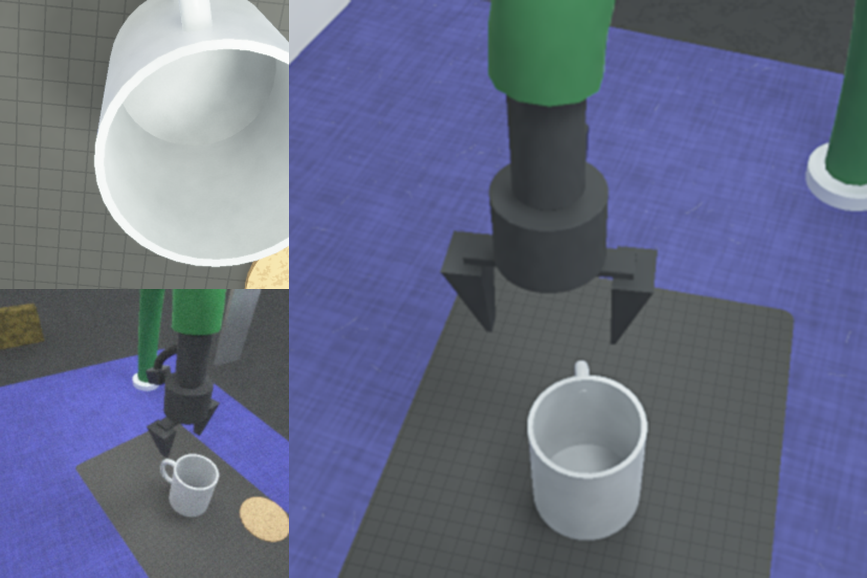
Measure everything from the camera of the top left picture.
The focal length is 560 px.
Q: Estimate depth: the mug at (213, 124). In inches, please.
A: ~11.1 in
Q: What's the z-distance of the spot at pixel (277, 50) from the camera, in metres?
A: ~0.170 m
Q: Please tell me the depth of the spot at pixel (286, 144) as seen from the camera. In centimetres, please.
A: ~23.9 cm
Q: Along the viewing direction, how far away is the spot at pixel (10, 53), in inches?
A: ~10.6 in
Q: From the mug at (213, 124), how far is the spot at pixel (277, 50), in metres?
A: ~0.115 m
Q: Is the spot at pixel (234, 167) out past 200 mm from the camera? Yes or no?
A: yes
